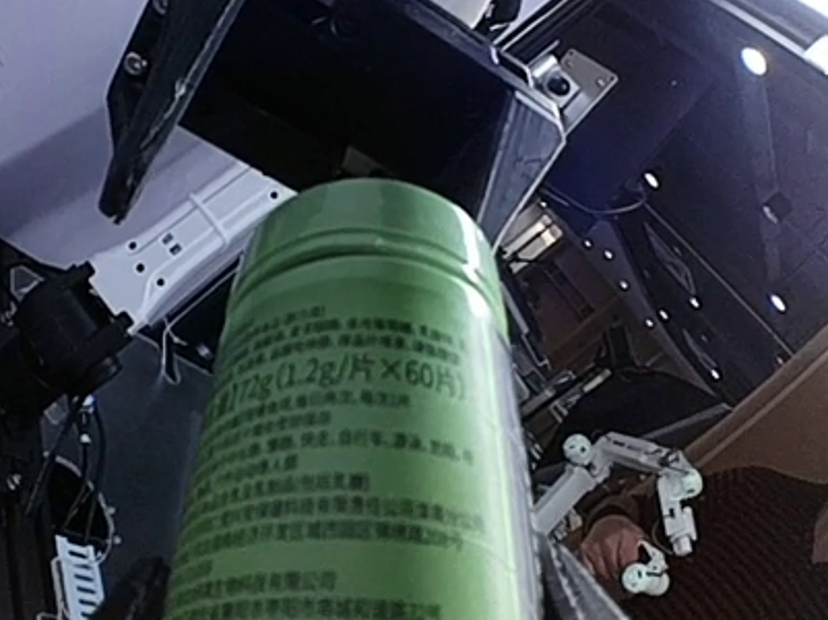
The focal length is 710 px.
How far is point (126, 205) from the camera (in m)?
0.134
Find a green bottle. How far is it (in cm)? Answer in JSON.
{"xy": [356, 563], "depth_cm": 6.5}
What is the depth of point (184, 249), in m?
0.514
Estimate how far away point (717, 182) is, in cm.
457.4
